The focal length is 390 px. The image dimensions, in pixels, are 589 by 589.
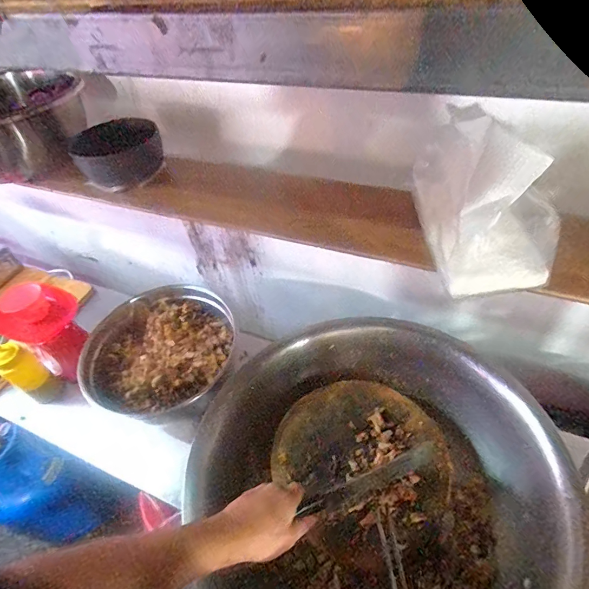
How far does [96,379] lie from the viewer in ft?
2.680

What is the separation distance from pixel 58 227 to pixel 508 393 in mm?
1307

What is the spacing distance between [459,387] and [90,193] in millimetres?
737

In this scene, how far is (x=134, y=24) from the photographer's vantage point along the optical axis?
0.246 metres

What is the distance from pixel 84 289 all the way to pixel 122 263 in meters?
0.215

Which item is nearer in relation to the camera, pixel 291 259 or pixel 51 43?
pixel 51 43

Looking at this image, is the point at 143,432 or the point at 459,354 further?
the point at 143,432

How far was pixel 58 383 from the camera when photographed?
0.953 meters

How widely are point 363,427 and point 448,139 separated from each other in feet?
1.588

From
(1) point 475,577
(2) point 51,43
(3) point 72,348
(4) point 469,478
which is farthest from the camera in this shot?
(3) point 72,348

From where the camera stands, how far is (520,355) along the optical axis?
0.836m

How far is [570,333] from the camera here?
774mm

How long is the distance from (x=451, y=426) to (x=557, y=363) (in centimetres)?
28.5

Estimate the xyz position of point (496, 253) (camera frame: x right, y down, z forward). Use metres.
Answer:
(0.202, -0.041, 0.392)

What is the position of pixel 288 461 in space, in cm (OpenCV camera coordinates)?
(-1.0, 28.6, 67.1)

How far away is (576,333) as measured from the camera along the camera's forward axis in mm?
769

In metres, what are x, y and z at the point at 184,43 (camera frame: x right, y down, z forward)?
(-0.066, -0.152, 0.237)

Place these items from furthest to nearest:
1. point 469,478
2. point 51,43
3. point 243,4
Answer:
point 469,478 > point 51,43 > point 243,4

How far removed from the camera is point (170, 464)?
3.288 feet

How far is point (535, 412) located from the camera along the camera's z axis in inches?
24.86

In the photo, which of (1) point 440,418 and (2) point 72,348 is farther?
(2) point 72,348

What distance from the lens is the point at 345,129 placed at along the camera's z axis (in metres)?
0.667

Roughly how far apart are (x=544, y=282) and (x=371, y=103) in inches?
15.12
